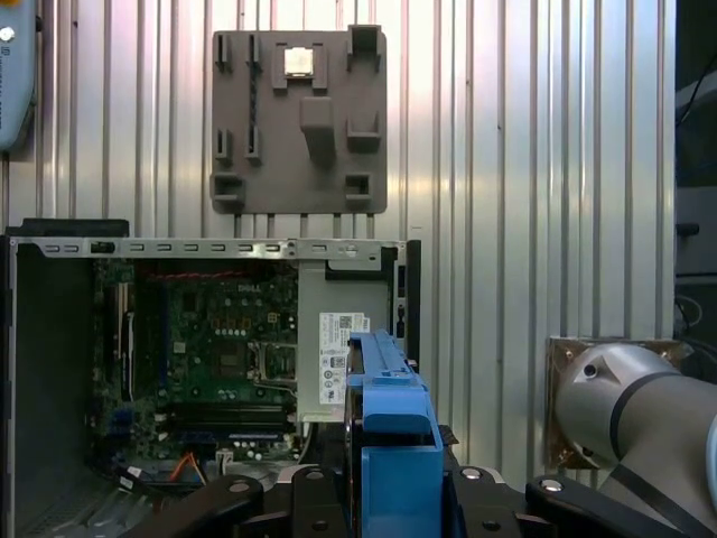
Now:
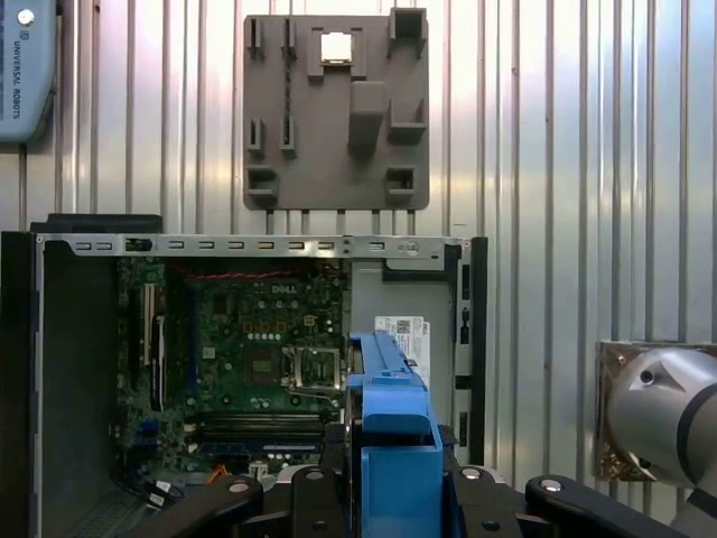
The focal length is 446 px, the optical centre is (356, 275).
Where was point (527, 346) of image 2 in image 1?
[480, 342]
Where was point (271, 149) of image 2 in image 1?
[237, 157]
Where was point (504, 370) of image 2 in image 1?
[459, 364]
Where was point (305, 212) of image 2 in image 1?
[270, 216]
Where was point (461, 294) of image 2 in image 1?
[397, 292]
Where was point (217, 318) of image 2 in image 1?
[187, 315]
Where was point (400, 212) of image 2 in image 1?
[360, 215]
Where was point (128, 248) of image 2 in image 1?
[93, 250]
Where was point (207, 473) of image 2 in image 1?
[177, 460]
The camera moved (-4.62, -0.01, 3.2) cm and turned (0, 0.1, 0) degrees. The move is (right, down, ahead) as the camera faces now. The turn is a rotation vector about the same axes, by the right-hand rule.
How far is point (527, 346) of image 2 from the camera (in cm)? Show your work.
Same point in image 1: (480, 342)
Lens distortion: small
Corrected for the turn = (480, 342) rotated by (0, -0.1, 0) degrees = (479, 342)
Parallax in x = 479 − 527 = -48 px
Pixels from centre = 479 − 356 = 123 px
Depth = (focal length × move right − pixels from centre × move ahead) ÷ parallax = (446 × (-4.62) − 123 × 3.2) ÷ (-48) = (-2060.52 − 393.6) ÷ (-48) = -2454.12 ÷ (-48) = 51.1 cm
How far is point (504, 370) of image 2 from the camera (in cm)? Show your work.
Same point in image 1: (459, 364)
Lens distortion: small
Corrected for the turn = (459, 364) rotated by (0, -0.1, 0) degrees = (458, 364)
Parallax in x = 458 − 504 = -46 px
Pixels from centre = 458 − 356 = 102 px
Depth = (focal length × move right − pixels from centre × move ahead) ÷ parallax = (446 × (-4.62) − 102 × 3.2) ÷ (-46) = (-2060.52 − 326.4) ÷ (-46) = -2386.92 ÷ (-46) = 51.9 cm
